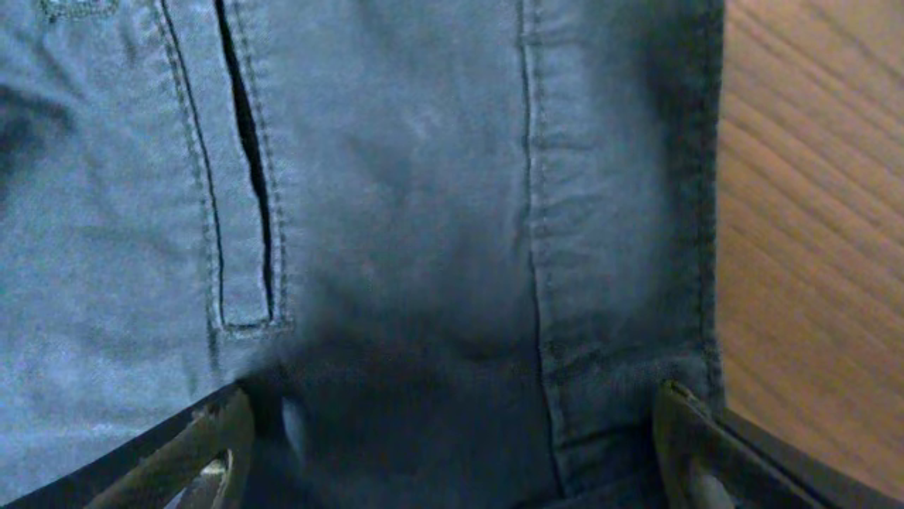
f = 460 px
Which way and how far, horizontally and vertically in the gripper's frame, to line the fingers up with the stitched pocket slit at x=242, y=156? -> Go 0.045 metres left and 0.049 metres up.
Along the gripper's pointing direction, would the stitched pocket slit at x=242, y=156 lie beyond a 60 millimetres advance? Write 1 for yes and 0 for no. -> 0
